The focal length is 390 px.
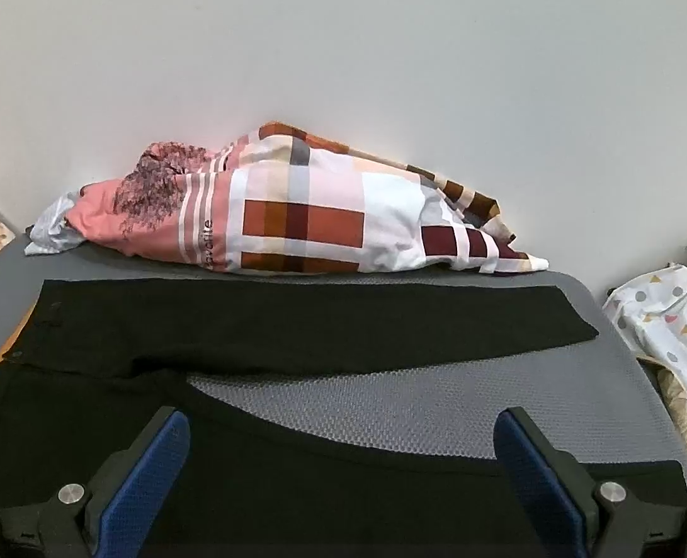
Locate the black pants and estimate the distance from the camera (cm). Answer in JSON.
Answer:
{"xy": [281, 334], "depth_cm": 42.3}

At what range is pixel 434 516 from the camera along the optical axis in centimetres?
24.0

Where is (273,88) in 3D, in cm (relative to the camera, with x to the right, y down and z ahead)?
(-11.4, -31.4, 57.4)

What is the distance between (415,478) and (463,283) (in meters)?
0.314

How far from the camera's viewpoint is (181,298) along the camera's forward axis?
0.474 metres

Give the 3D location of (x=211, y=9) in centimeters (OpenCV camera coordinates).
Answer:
(-21.8, -45.0, 50.1)

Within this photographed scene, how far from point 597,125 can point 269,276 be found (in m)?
0.616

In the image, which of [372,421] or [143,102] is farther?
[143,102]

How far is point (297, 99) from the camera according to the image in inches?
22.89

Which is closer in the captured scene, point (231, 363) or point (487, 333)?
point (231, 363)

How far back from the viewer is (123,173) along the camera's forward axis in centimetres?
65.8

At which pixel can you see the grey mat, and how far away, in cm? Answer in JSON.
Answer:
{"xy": [407, 404], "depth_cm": 34.7}

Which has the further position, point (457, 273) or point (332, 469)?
point (457, 273)

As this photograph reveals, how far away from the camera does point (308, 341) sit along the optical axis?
0.417 metres

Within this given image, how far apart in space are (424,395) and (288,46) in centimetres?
54.3

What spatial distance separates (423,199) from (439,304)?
0.509 feet

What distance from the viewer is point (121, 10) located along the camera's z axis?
0.488 metres

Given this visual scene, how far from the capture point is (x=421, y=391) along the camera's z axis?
36.1 centimetres

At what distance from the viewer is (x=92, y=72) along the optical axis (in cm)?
54.8
